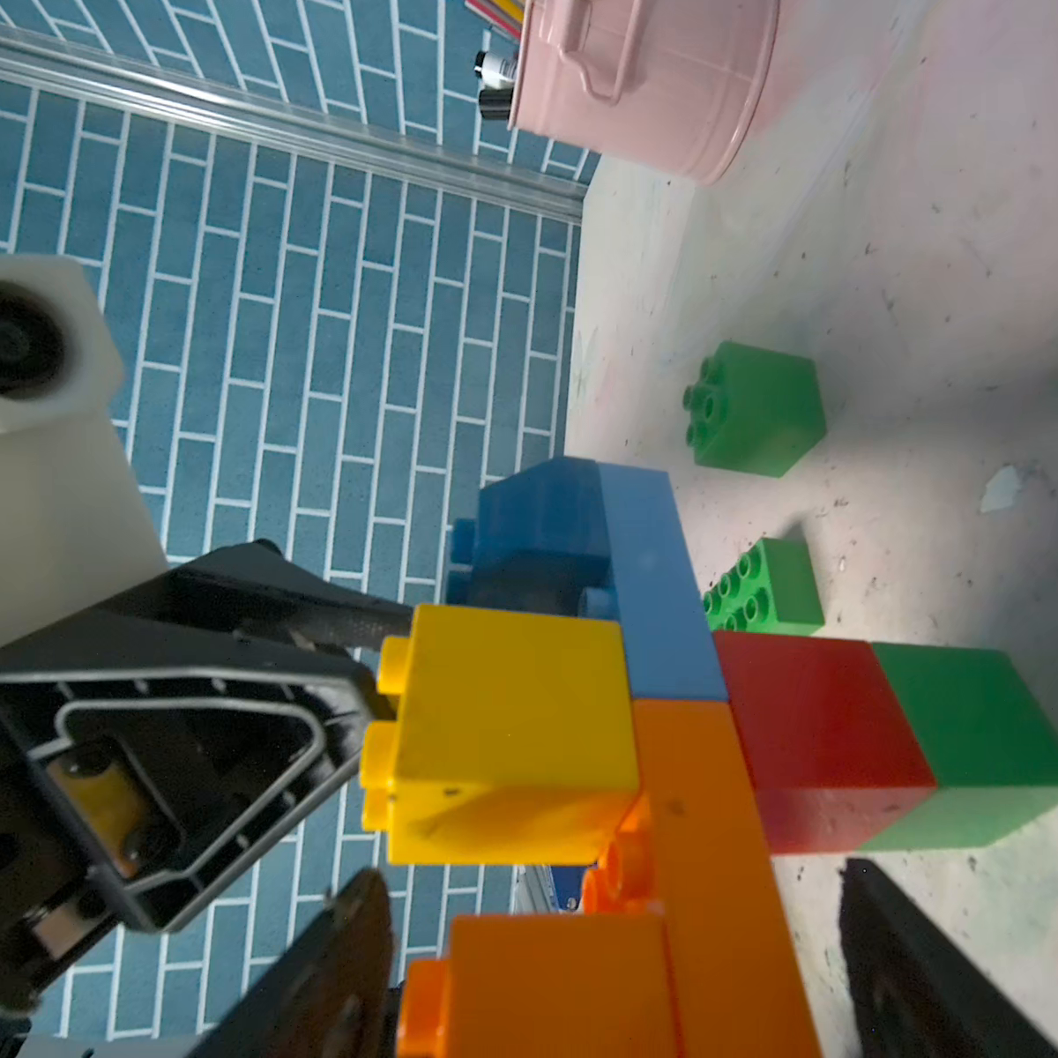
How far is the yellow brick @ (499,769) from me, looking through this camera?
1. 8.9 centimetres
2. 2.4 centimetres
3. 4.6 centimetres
1
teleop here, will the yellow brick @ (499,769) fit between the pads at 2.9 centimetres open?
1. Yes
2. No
2
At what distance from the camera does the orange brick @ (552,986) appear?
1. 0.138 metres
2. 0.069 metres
2
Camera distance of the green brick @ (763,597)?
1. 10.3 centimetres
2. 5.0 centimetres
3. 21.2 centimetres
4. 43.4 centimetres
3
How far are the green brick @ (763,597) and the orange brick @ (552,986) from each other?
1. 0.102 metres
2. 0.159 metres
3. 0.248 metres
2
